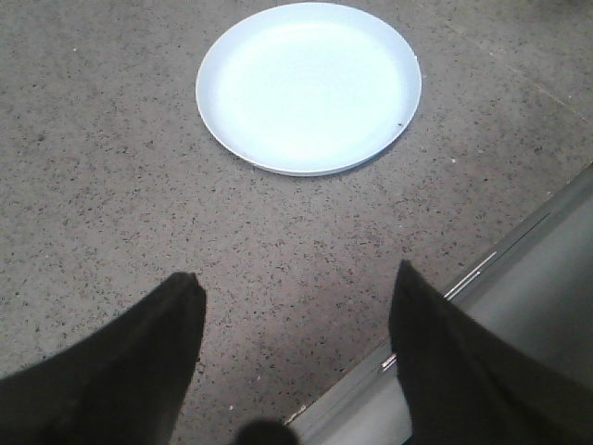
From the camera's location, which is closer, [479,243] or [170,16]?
[479,243]

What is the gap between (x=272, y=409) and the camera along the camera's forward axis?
0.271 metres

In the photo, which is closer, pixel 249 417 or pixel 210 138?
pixel 249 417

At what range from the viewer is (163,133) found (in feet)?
1.239

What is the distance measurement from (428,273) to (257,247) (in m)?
0.119

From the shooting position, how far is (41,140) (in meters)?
0.381

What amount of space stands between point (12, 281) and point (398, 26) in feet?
1.243

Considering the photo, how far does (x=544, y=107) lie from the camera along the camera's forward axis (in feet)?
1.208

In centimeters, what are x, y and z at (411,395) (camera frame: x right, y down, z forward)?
(2.6, 4.4, 10.4)

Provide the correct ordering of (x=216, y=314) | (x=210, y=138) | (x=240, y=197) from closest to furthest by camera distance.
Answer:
(x=216, y=314)
(x=240, y=197)
(x=210, y=138)

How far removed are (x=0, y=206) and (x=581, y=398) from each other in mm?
392

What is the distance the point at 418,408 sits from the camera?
0.329ft

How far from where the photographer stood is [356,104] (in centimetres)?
37.6

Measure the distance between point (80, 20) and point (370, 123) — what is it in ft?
1.018

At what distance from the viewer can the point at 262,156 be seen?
0.350m

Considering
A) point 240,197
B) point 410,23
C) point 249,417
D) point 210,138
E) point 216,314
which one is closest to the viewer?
point 249,417

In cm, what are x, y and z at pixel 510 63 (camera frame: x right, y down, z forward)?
(18.3, -11.8, 39.3)

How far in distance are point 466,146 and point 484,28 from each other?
0.135 metres

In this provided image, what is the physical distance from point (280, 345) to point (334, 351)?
0.034m

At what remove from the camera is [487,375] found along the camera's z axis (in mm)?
76

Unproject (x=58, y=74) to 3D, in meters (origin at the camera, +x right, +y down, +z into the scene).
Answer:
(-0.217, -0.116, 0.418)

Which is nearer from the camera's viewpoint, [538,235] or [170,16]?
[538,235]

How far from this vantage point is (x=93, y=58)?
1.396ft
